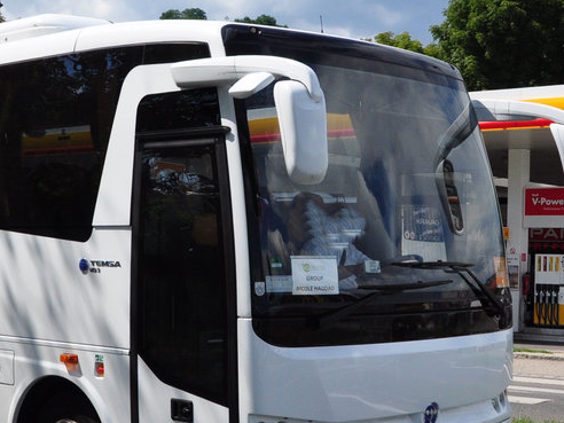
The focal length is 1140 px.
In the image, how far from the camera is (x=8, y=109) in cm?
794

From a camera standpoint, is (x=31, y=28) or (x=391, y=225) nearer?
(x=391, y=225)

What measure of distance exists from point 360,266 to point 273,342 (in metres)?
0.69

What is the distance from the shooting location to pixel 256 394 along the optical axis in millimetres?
6071

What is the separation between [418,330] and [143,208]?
1766 mm

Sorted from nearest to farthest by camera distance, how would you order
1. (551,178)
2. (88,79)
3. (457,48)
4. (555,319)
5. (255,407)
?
1. (255,407)
2. (88,79)
3. (555,319)
4. (551,178)
5. (457,48)

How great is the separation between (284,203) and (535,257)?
69.3 ft

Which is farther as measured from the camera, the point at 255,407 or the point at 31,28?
the point at 31,28

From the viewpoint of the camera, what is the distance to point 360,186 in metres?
6.51

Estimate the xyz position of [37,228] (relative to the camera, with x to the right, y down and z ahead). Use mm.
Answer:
(-1608, 112, 7484)

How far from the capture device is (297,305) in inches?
243

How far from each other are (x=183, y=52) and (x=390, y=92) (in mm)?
1293

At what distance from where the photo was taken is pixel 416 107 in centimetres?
713

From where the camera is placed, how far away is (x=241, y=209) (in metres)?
6.18

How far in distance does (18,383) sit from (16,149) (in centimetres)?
158

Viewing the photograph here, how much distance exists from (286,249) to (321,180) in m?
0.57

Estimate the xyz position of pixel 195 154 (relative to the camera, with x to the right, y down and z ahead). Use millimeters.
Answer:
(-491, -325, 6457)

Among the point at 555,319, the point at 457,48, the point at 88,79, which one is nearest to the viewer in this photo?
the point at 88,79

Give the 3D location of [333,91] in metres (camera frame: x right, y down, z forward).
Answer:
(0.30, -0.71, 6.68)

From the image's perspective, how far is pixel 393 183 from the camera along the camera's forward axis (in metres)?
6.69

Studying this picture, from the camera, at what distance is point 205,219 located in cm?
635

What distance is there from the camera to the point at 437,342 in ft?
22.1

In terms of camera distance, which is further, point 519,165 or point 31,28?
point 519,165
